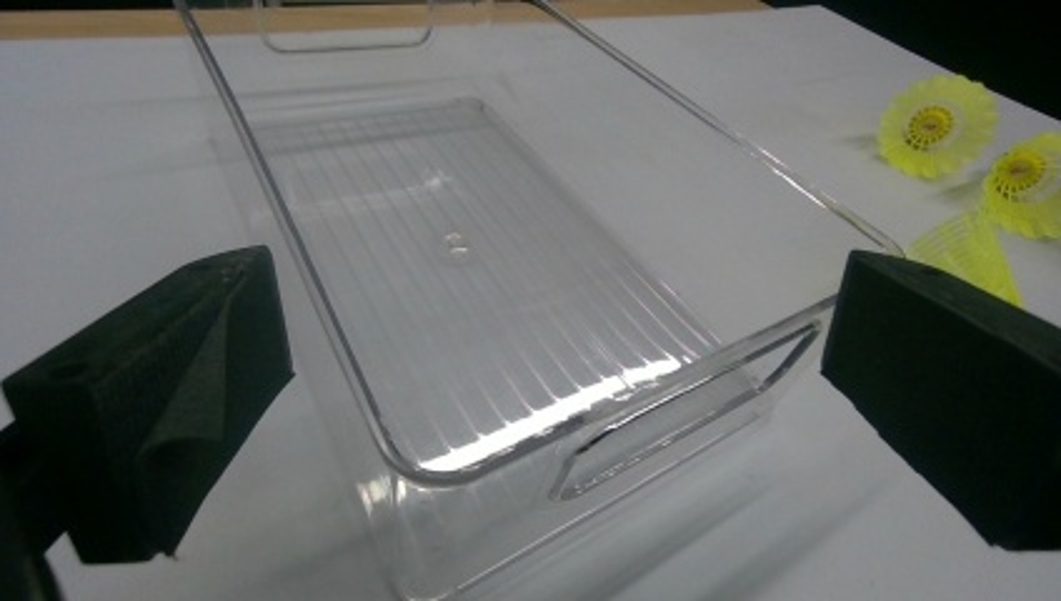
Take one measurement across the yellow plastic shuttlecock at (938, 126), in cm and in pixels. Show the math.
Physical size ~ 6.3 cm
Edge pixels: (904, 92), (971, 159)
Apparent size = sqrt((971 - 904)**2 + (159 - 92)**2) = 95 px
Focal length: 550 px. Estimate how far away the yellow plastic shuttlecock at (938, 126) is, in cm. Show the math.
Distance from the camera = focal length * physical size / apparent size = 550 * 6.3 / 95 = 36.5 cm
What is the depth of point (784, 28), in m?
0.594
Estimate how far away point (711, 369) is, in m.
0.123
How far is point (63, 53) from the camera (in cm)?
30.3
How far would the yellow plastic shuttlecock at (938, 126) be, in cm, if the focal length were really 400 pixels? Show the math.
Distance from the camera = focal length * physical size / apparent size = 400 * 6.3 / 95 = 26.5 cm
